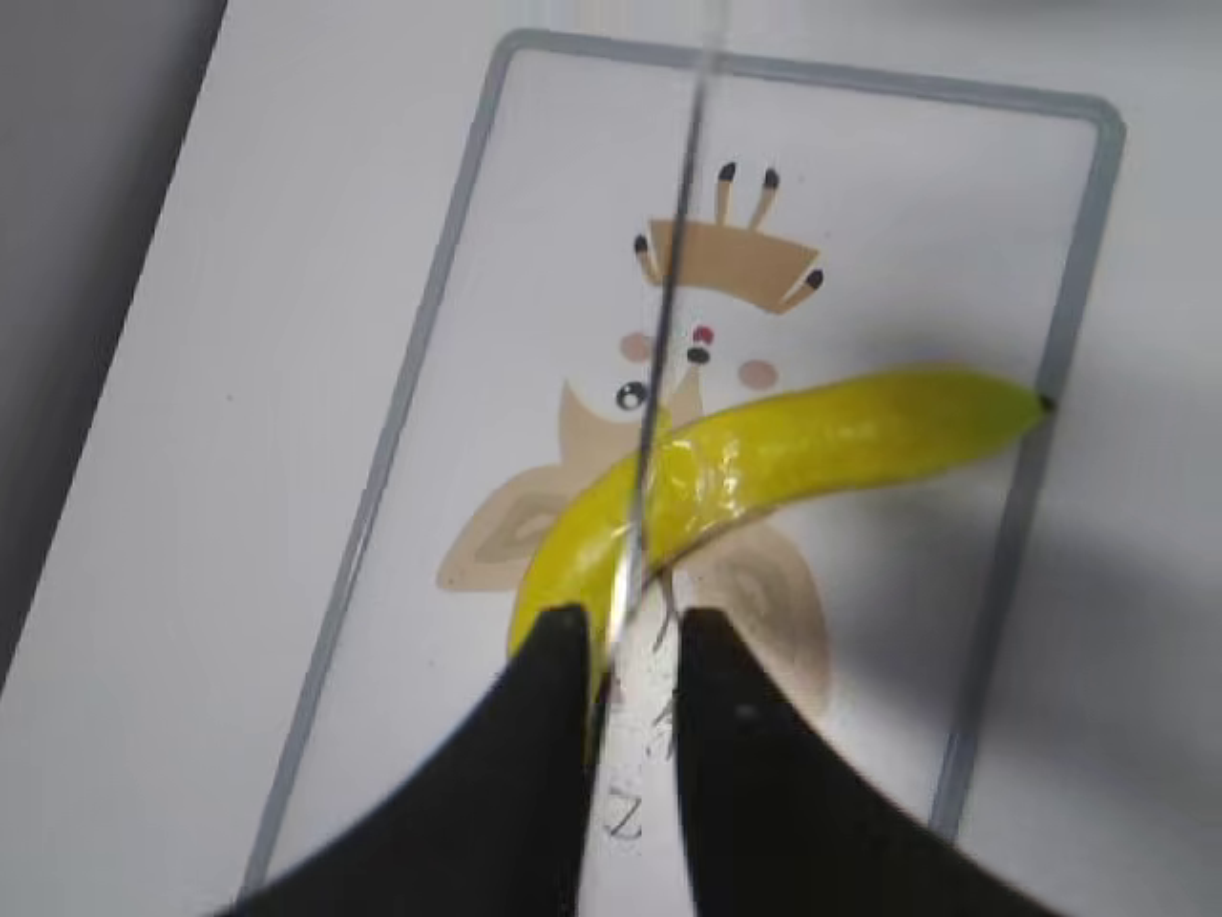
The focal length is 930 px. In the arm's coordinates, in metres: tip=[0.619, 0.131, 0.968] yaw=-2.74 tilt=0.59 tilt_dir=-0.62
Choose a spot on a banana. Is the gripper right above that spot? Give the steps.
Banana: at (821, 440)
Going straight down, the gripper lands at: (825, 612)
Error right in the picture ≈ 0.004 m
Error up in the picture ≈ 0.051 m
Picture right, in the arm's axes = (cos(yaw), sin(yaw)) = (cos(-2.74), sin(-2.74)) = (-0.920, -0.391)
Picture up, in the arm's axes = (-sin(yaw), cos(yaw)) = (0.391, -0.920)
Move = error right × picture right + error up × picture up = 0.004 × (-0.920, -0.391) + 0.051 × (0.391, -0.920) = (0.016, -0.048) m
New position = tip + move = (0.619, 0.131) + (0.016, -0.048) = (0.635, 0.083) m
Length of the move = √(0.016² + (-0.048)²) = 0.051 m
Lined up (within 0.02 m)? 0.051 ≥ 0.02, so no
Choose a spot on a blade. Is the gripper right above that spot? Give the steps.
Blade: at (678, 251)
Going straight down, the gripper lands at: (825, 612)
Error right in the picture ≈ -0.046 m
Error up in the picture ≈ 0.123 m
Picture right, in the arm's axes = (cos(yaw), sin(yaw)) = (cos(-2.74), sin(-2.74)) = (-0.920, -0.391)
Picture up, in the arm's axes = (-sin(yaw), cos(yaw)) = (0.391, -0.920)
Move = error right × picture right + error up × picture up = -0.046 × (-0.920, -0.391) + 0.123 × (0.391, -0.920) = (0.090, -0.095) m
New position = tip + move = (0.619, 0.131) + (0.090, -0.095) = (0.709, 0.036) m
Length of the move = √(0.090² + (-0.095)²) = 0.131 m
Lined up (within 0.02 m)? 0.131 ≥ 0.02, so no
